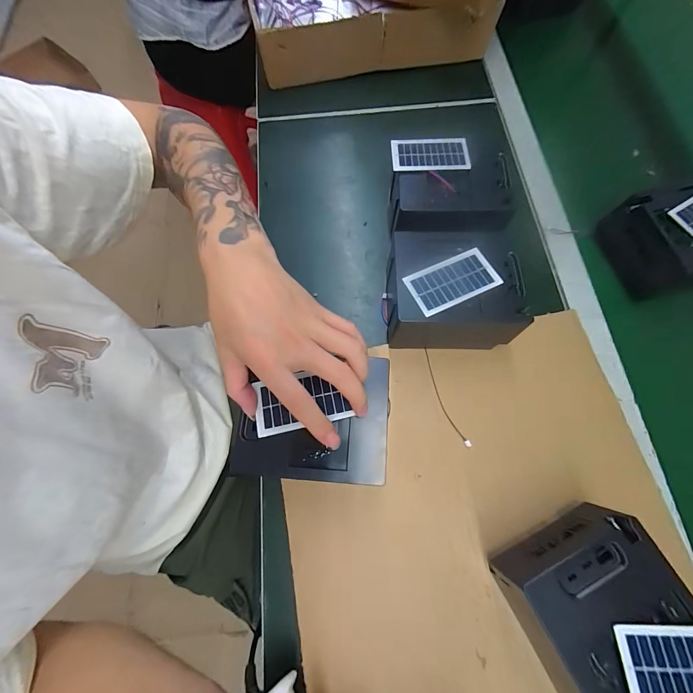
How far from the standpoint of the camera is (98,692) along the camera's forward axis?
11.04 inches

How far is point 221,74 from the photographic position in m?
0.812

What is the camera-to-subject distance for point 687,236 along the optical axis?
13.15 inches

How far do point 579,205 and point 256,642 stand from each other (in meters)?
1.033

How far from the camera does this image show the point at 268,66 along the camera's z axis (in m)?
0.483

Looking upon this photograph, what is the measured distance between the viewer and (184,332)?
0.555 metres

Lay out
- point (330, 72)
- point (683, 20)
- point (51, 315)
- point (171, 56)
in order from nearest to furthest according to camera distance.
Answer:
point (51, 315) → point (330, 72) → point (683, 20) → point (171, 56)

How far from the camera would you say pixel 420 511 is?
341 mm

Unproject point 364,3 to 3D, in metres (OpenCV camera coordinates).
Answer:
(0.030, -0.548, 0.481)

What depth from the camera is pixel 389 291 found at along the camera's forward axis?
39.6 centimetres

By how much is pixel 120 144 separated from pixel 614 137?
0.905 m

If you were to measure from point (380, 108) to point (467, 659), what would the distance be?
0.723m

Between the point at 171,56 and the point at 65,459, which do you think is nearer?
the point at 65,459

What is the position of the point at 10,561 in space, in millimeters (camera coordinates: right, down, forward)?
(-281, 180, 252)

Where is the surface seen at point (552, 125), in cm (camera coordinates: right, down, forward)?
(46.9, -50.2, 68.5)

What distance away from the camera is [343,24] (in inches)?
17.16

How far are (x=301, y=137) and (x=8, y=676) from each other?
2.317 feet

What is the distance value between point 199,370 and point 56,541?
10.11 inches

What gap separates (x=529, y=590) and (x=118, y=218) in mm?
501

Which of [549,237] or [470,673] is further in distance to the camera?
[549,237]

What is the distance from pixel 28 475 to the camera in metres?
0.252

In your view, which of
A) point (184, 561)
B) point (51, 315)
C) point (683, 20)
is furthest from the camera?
point (683, 20)

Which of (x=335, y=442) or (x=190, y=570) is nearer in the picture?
(x=335, y=442)
